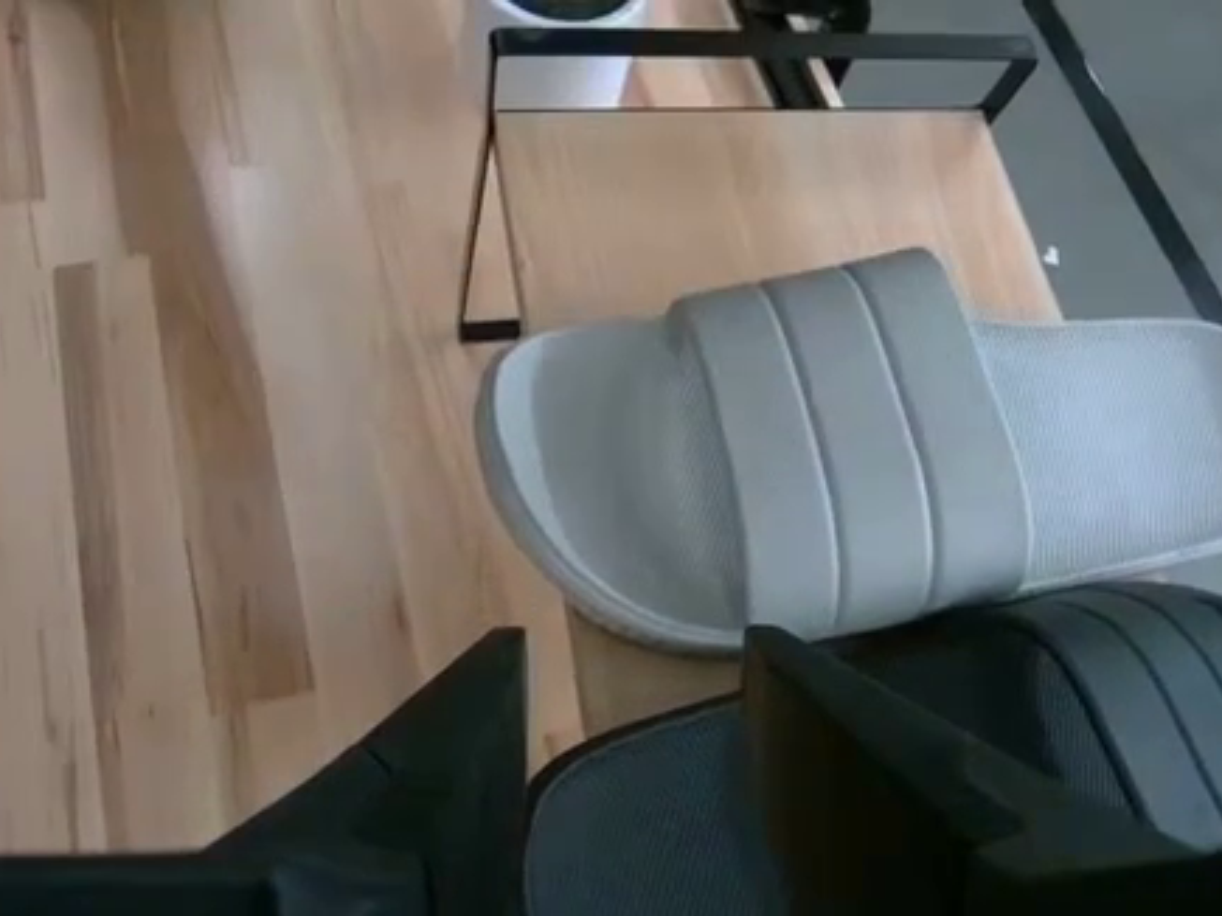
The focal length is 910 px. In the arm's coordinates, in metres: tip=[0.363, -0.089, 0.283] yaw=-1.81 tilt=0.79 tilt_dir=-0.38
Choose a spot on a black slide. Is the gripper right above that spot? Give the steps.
Black slide: pixel (1175, 709)
Spot straight below the gripper: (489, 841)
Gap right in the image ≈ 0.155 m
Gap up in the image ≈ 0.018 m
Image right, in the arm's axes = (cos(yaw), sin(yaw)) = (cos(-1.81), sin(-1.81)) = (-0.237, -0.972)
Image up, in the arm's axes = (-sin(yaw), cos(yaw)) = (0.972, -0.237)
Move = gap right × image right + gap up × image up = 0.155 × (-0.237, -0.972) + 0.018 × (0.972, -0.237) = (-0.019, -0.155) m
Target = tip + move = (0.363, -0.089) + (-0.019, -0.155) = (0.344, -0.244) m
Length of the move = √((-0.019)² + (-0.155)²) = 0.156 m
Lined up (within 0.02 m)? 0.156 ≥ 0.02, so no
